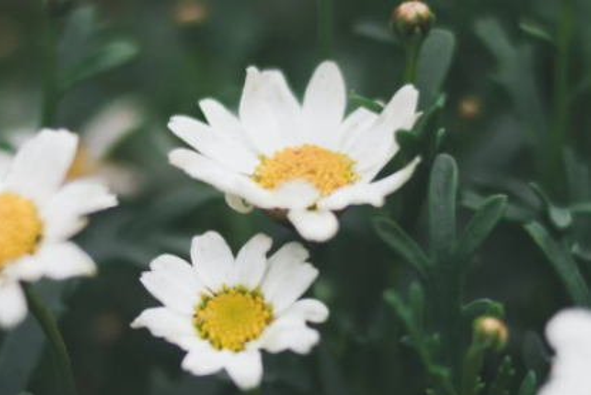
(1) Which is bigger, the daisy with yellow center at <298, 150> or the yellow pollen disc at <306, 168>?
Solution: The daisy with yellow center
(2) From this photo, how wide is the green leaf at <442, 207>?
Solution: 0.4 centimeters
(3) From this vantage point, how far off is the flower stem at <60, 371>?
Solution: 22.3 centimeters
(4) Depth to the daisy with yellow center at <298, 150>, please.
Solution: 23.6 centimeters
(5) What's the z-distance of the yellow pollen disc at <306, 168> from the camera?
Solution: 23.0 centimeters
